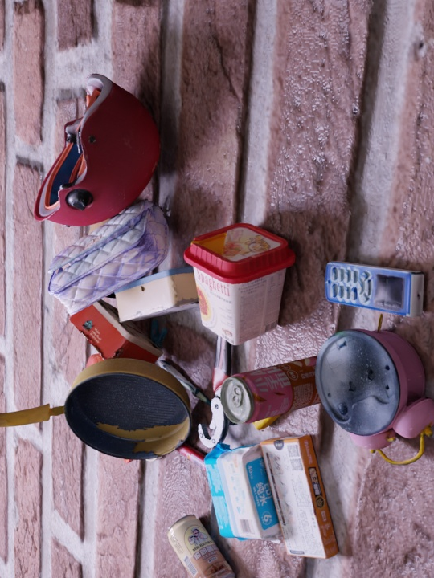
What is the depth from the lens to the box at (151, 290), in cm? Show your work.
Opposite edges: (116, 304), (196, 285)
Physical span parallel to the image plane ≈ 12.1 cm
Apparent span = √((196 − 116)² + (304 − 285)²) = 82 px
Focal length ≈ 740 px
Distance = focal length × physical span ÷ apparent span = 740 × 12.1 ÷ 82 = 109.2 cm
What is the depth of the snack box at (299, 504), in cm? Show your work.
Opposite edges: (285, 437), (314, 557)
Physical span parallel to the image plane ≈ 16.1 cm
Apparent span = √((314 − 285)² + (557 − 437)²) = 123 px
Distance = focal length × physical span ÷ apparent span = 740 × 16.1 ÷ 123 = 96.9 cm
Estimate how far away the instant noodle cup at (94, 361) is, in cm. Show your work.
Opposite edges: (88, 356), (131, 462)
Physical span parallel to the image plane ≈ 19.6 cm
Apparent span = √((131 − 88)² + (462 − 356)²) = 114 px
Distance = focal length × physical span ÷ apparent span = 740 × 19.6 ÷ 114 = 127.2 cm
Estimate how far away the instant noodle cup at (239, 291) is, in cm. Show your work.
Opposite edges: (239, 223), (239, 345)
Physical span parallel to the image plane ≈ 15.7 cm
Apparent span = 345 − 223 = 122 px
Distance = focal length × physical span ÷ apparent span = 740 × 15.7 ÷ 122 = 95.2 cm
